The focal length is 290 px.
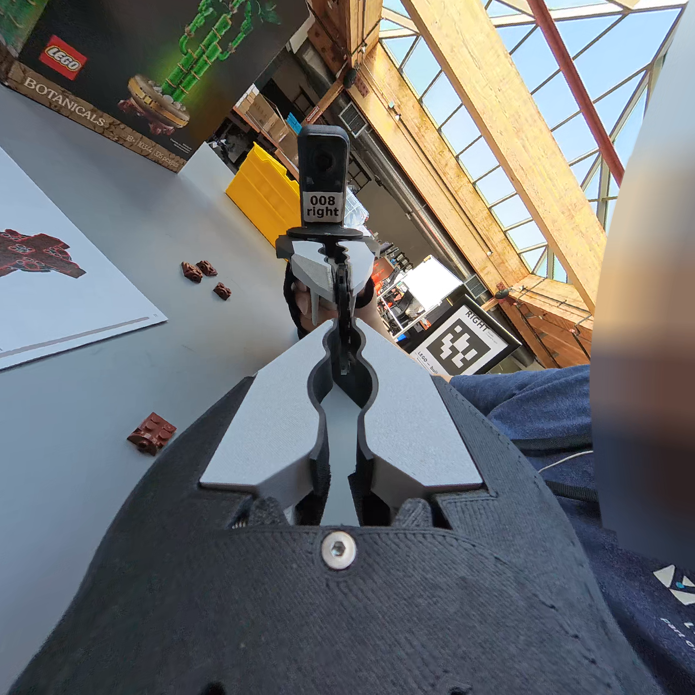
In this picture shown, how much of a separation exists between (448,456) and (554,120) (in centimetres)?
703.5

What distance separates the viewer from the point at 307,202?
283 millimetres

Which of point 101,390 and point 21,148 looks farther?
point 21,148

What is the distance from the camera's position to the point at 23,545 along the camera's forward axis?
0.10 metres

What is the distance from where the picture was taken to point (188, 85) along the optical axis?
12.87 inches

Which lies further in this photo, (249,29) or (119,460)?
(249,29)

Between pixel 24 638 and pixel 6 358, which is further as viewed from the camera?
pixel 6 358

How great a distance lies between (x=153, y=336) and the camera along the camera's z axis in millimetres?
199

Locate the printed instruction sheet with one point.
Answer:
(56, 312)

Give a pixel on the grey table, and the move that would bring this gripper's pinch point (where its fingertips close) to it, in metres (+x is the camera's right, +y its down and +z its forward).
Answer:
(94, 413), offset (-0.121, 0.046, -0.012)

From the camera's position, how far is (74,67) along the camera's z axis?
0.26 m

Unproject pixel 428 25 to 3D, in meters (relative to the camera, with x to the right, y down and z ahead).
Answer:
(0.935, -3.720, 3.369)

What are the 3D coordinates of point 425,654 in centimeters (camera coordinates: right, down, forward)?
(1.1, 4.2, 4.0)

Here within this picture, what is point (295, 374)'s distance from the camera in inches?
3.81

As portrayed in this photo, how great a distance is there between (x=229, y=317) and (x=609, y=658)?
0.30m

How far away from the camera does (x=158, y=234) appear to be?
0.924 ft

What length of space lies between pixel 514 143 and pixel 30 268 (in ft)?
16.63

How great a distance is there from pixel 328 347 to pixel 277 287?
36.5 cm

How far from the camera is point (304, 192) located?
0.907ft
